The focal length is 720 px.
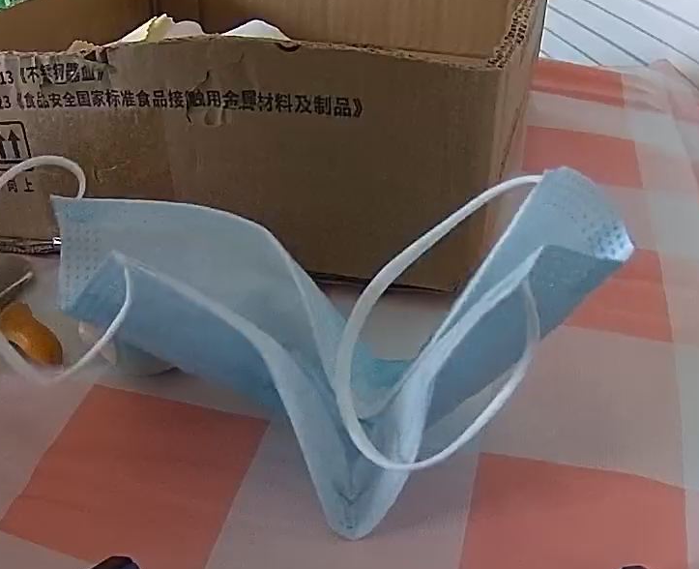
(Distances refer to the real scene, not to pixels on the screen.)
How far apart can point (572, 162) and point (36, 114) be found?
8.97 inches

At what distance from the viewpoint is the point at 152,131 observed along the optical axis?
216mm

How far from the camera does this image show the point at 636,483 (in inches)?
6.51

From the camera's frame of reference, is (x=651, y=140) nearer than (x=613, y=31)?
Yes

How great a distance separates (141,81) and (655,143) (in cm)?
26.2

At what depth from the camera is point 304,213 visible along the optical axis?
0.219 m

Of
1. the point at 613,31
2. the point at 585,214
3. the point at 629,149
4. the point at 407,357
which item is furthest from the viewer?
the point at 613,31

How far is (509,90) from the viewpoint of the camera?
203mm

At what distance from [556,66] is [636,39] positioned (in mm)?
159

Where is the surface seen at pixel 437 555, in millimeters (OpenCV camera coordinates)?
(19, 60, 151)

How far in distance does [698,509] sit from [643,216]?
15.3cm

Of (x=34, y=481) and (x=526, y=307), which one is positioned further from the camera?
(x=34, y=481)

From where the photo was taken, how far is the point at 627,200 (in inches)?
11.46

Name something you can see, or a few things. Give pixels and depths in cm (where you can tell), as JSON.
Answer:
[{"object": "blue face mask", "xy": [345, 358]}, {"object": "checked tablecloth", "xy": [152, 473], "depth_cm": 17.4}]

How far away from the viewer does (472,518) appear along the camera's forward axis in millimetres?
160

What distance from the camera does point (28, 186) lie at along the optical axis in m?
0.241

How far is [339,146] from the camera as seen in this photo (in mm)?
203

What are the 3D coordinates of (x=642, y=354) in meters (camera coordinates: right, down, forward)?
(0.089, 0.020, 0.207)
